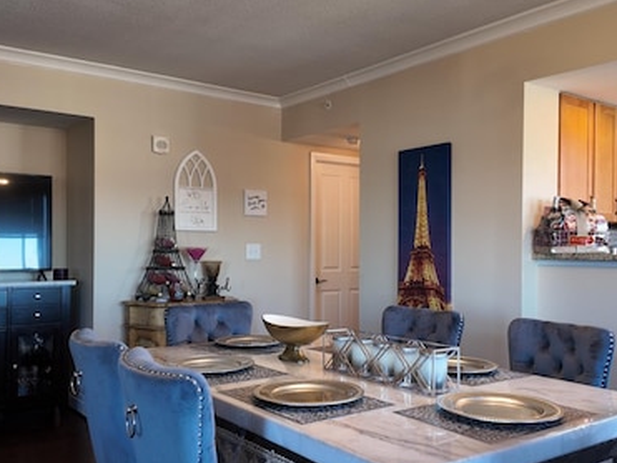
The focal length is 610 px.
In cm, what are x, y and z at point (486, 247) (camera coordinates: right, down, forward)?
(105, 9, 356)

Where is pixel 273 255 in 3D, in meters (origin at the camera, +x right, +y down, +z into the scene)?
(-0.30, 0.21, 5.27)

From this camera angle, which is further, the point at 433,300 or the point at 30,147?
the point at 30,147

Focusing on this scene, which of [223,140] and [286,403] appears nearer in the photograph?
[286,403]

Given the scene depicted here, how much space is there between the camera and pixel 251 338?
273 centimetres

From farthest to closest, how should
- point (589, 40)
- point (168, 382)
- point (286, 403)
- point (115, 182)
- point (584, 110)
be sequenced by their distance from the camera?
point (115, 182), point (584, 110), point (589, 40), point (286, 403), point (168, 382)

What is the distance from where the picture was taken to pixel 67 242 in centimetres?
486

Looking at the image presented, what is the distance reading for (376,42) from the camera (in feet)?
12.4

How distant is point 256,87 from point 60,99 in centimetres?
147

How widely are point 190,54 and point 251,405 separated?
2998 millimetres

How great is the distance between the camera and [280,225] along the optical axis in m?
5.30

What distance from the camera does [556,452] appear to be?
139 cm

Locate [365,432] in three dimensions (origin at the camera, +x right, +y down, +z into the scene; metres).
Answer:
(0.13, 0.46, 1.38)

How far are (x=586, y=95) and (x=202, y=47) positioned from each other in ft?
7.89

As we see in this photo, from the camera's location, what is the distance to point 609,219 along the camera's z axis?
403 centimetres

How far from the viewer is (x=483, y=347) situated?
11.8 feet

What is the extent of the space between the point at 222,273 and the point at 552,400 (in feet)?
11.7

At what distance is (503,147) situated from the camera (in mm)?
3461

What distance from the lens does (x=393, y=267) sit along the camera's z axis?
4.23 metres

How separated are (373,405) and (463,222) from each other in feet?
7.47

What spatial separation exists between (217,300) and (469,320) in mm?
1948

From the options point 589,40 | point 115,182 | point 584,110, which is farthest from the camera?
point 115,182

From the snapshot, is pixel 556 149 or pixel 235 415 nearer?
pixel 235 415
